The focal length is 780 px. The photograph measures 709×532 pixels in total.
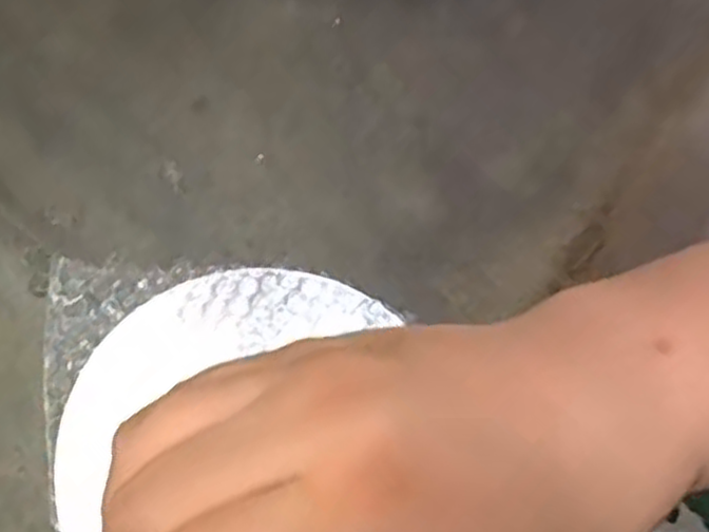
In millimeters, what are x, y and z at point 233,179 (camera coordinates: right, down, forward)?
(-45, -32, 286)

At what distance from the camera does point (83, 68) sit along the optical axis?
0.29m

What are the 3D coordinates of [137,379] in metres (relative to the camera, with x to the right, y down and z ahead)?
(-0.064, 0.033, 0.226)

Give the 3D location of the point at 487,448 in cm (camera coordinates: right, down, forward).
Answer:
(2.5, 3.4, 15.5)

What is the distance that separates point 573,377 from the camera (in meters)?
0.18

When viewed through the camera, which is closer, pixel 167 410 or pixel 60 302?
pixel 167 410

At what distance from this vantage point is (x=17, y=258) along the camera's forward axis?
0.25m

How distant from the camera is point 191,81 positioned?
0.30 m

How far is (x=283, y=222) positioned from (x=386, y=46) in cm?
9.8

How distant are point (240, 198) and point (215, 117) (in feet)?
0.12

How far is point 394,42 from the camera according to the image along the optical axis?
327mm

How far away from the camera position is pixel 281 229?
279 mm

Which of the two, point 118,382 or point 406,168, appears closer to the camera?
point 118,382

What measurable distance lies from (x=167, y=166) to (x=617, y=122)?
0.18m

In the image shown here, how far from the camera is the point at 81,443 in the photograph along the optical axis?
212 millimetres

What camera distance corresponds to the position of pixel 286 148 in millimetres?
295

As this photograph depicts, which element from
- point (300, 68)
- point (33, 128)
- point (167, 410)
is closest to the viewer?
point (167, 410)

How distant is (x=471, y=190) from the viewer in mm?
302

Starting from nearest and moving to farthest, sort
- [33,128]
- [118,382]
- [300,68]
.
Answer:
1. [118,382]
2. [33,128]
3. [300,68]

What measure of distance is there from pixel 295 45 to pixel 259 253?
0.10 meters

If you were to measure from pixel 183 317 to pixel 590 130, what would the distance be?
0.18 m

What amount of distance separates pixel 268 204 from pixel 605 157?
0.14 metres

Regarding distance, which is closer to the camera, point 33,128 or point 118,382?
point 118,382
